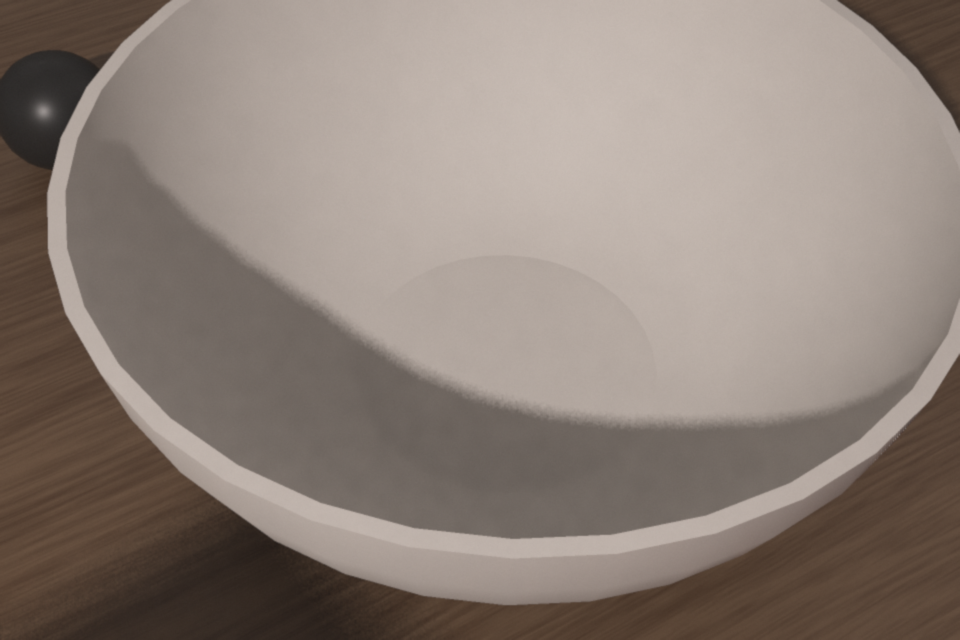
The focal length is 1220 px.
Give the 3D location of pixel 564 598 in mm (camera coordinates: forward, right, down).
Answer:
(186, 13, 42)

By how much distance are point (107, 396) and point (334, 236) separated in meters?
0.061

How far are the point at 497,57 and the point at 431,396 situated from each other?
0.084 metres

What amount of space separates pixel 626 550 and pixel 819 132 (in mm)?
127

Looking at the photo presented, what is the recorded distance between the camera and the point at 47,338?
27.3 cm

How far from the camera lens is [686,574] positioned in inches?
7.31

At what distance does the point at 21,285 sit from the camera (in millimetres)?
283

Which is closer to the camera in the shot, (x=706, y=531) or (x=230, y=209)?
(x=706, y=531)

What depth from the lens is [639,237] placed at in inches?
11.20

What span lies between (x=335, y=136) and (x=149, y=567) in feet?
0.345

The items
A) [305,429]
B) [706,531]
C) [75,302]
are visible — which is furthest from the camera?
[305,429]

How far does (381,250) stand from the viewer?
283mm

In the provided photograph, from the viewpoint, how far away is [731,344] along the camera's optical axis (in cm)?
26.2

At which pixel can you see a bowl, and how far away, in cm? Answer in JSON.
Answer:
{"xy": [513, 274], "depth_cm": 28.2}

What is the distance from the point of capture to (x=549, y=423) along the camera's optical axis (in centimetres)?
25.5

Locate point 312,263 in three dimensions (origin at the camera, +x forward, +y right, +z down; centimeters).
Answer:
(27.5, -3.8, -1.3)

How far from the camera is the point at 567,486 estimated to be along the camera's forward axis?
24.5 centimetres

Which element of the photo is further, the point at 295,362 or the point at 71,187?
the point at 295,362
